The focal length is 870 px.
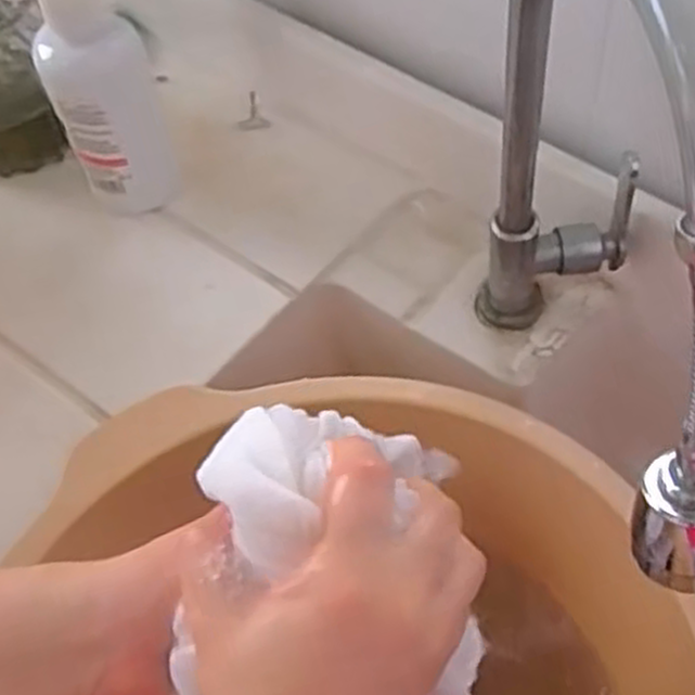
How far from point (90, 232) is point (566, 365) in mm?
348

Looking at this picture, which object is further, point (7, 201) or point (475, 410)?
point (7, 201)

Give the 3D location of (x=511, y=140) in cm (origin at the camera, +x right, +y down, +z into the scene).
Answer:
(8.1, -10.0, 42.3)

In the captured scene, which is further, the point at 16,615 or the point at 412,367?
the point at 412,367

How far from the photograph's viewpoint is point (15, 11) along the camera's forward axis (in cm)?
57.9

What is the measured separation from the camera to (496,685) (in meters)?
0.52

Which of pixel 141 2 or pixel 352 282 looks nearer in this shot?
pixel 352 282

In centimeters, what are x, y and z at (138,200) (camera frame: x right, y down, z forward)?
(-13.8, -9.7, 61.1)

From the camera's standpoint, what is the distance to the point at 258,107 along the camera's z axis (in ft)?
2.17

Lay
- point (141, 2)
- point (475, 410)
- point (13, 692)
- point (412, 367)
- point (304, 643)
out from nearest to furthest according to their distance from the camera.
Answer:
1. point (304, 643)
2. point (13, 692)
3. point (475, 410)
4. point (412, 367)
5. point (141, 2)

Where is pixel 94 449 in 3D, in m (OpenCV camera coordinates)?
(-0.136, 0.057, 0.491)

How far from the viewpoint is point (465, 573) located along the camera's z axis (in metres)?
0.32

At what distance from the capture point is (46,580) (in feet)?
1.11

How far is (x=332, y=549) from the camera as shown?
284mm

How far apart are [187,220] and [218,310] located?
3.51 inches

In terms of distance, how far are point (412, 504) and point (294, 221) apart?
336mm

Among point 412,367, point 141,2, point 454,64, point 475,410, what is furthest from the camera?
point 141,2

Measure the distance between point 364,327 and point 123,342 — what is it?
0.15 m

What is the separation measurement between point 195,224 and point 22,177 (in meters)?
0.14

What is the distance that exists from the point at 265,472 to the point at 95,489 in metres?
0.21

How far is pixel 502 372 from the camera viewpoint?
527 mm

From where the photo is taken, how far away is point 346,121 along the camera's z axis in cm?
63.1

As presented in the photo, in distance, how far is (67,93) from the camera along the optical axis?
0.55m
